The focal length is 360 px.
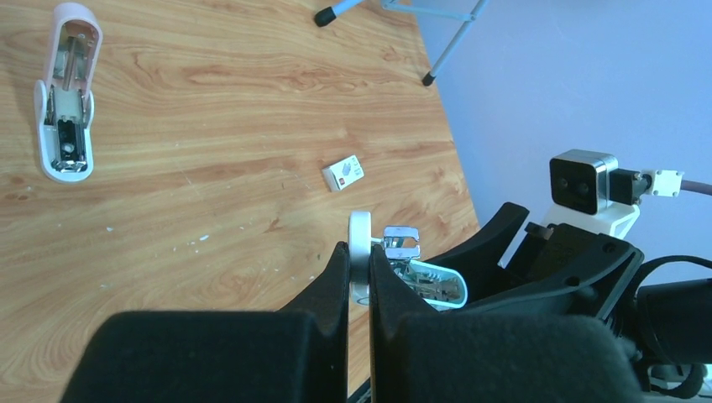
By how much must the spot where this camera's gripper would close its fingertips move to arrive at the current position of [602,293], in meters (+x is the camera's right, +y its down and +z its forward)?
(0.143, 0.034, 0.063)

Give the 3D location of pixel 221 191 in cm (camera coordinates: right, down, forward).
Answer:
(-13.0, -1.2, 33.2)

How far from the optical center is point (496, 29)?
0.709 m

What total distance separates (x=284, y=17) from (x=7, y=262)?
0.374 m

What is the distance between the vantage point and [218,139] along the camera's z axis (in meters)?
0.342

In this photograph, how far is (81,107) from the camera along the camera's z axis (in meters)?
0.244

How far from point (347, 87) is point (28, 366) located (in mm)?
440

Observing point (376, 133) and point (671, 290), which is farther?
point (376, 133)

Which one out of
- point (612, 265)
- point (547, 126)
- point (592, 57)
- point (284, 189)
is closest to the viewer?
point (612, 265)

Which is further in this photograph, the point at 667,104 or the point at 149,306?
the point at 667,104

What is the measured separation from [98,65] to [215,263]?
7.04 inches

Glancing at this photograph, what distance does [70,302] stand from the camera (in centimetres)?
23.3

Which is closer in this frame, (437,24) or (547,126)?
(547,126)

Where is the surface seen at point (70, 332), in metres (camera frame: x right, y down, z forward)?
(-0.187, 0.082, 0.229)

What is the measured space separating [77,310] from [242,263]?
0.409ft

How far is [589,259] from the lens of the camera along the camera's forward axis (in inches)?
8.58

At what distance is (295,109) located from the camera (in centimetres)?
42.9

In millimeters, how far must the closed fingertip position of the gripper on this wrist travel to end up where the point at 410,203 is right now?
436

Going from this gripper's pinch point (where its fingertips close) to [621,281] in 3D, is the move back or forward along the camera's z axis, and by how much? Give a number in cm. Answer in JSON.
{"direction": "forward", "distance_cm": 6.3}

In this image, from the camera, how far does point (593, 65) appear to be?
24.85 inches

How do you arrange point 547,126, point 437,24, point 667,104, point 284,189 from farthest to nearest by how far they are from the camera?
point 437,24
point 547,126
point 667,104
point 284,189

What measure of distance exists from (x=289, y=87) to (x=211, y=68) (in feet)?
0.320

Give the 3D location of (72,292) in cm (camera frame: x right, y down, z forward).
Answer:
(-19.0, 5.7, 23.5)

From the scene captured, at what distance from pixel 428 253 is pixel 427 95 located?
0.323 metres

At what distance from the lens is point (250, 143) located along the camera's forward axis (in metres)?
0.369

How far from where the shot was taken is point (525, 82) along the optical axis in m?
0.699

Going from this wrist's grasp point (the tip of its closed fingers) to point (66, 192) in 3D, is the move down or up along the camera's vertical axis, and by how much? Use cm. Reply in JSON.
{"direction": "up", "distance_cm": 2.7}
